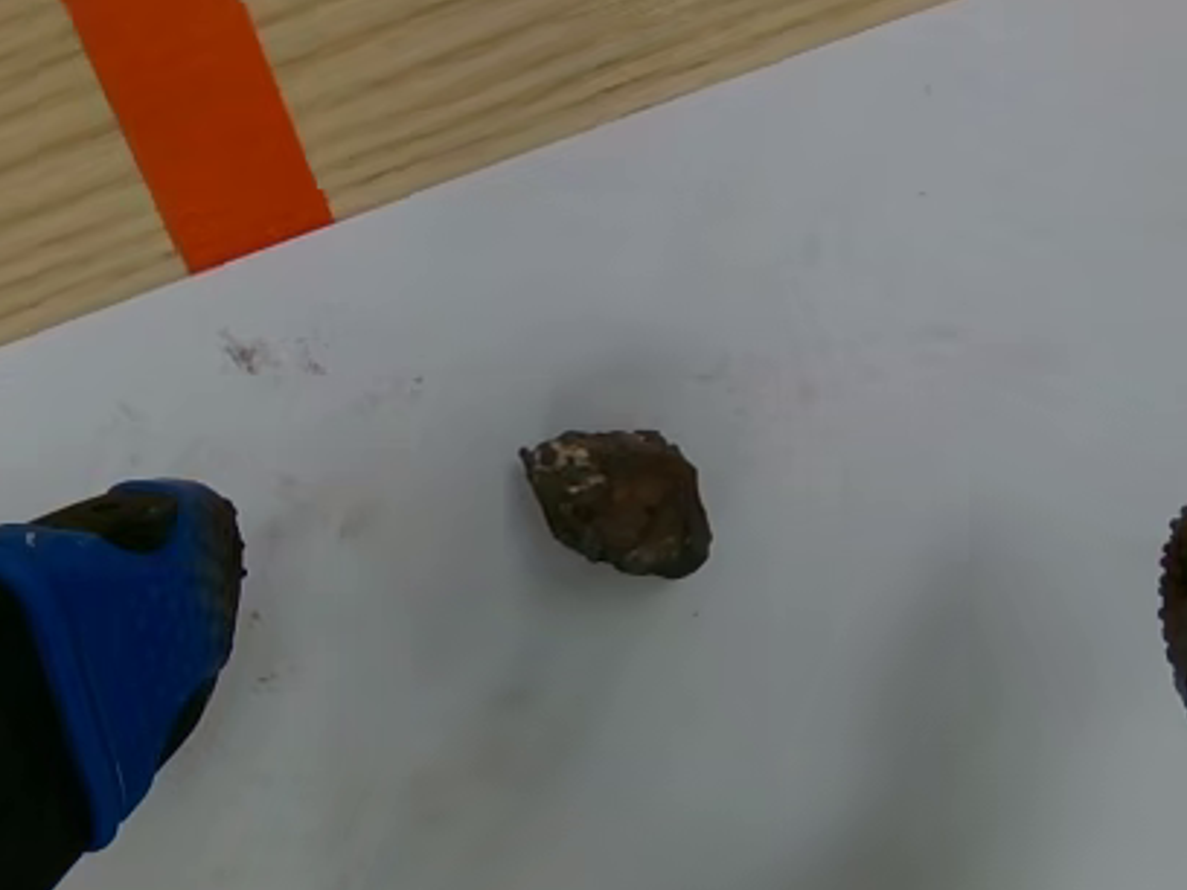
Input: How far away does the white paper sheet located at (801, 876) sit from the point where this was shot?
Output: Approx. 20 cm.
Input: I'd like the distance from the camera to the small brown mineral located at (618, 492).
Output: Approx. 15 cm.
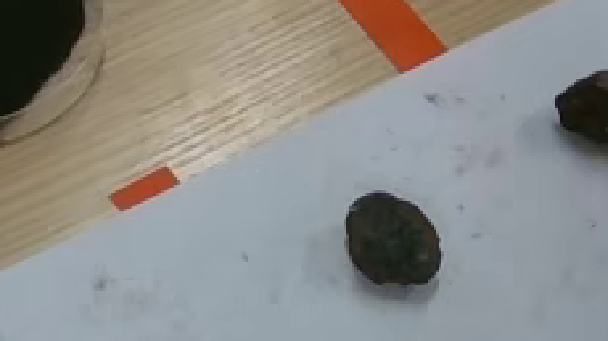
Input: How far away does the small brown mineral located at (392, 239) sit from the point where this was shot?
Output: Approx. 28 cm.
